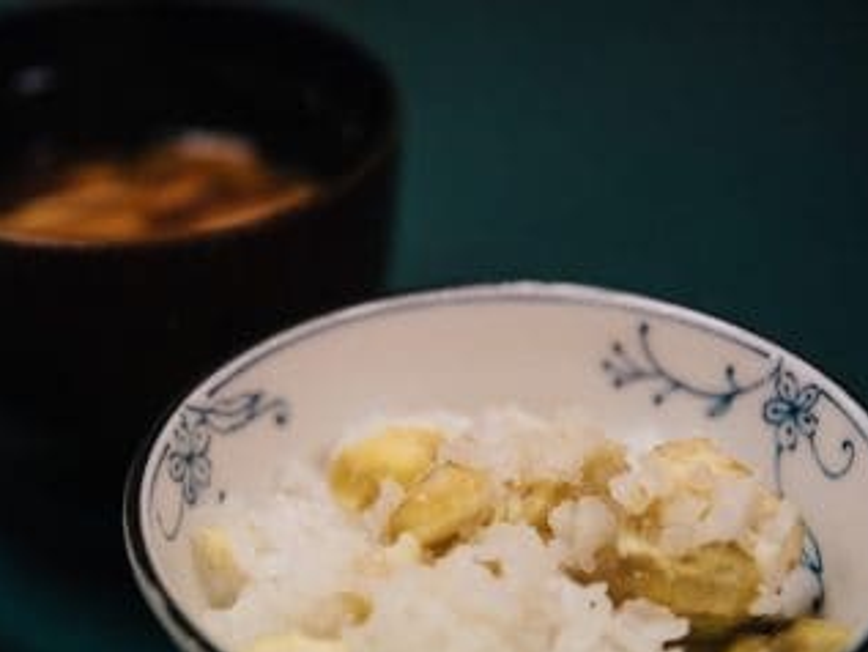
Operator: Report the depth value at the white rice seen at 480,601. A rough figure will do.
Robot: approx. 34 cm
